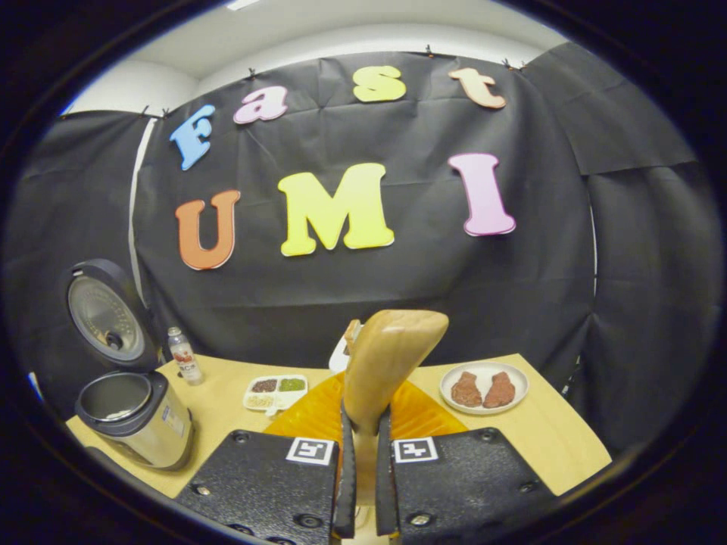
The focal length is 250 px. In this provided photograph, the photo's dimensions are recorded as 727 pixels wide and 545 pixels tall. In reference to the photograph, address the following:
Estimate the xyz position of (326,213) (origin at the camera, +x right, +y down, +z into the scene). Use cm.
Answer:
(-11.8, -21.4, 73.9)

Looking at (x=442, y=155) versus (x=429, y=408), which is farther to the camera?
(x=442, y=155)

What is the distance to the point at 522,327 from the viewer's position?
0.662 metres

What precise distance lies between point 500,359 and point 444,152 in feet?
2.414

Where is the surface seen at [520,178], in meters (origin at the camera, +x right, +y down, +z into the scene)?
(0.519, -0.356, 0.620)

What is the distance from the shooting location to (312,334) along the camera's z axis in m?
0.736

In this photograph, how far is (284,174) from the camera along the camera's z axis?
29.24 inches

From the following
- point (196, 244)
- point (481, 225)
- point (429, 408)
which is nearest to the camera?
point (429, 408)

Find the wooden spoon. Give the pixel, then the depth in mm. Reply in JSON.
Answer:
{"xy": [391, 363], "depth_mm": 83}

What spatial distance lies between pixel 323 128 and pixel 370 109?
7.50 inches

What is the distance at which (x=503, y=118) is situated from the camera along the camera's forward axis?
59.9 centimetres

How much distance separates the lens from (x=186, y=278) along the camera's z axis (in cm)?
74.0

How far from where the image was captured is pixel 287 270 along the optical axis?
2.440 feet

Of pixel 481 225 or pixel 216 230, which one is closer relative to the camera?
pixel 481 225

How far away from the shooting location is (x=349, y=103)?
2.282 ft

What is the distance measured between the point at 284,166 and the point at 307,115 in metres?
0.259

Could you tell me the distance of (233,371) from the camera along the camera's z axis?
1.963 feet

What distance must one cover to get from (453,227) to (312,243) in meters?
0.436
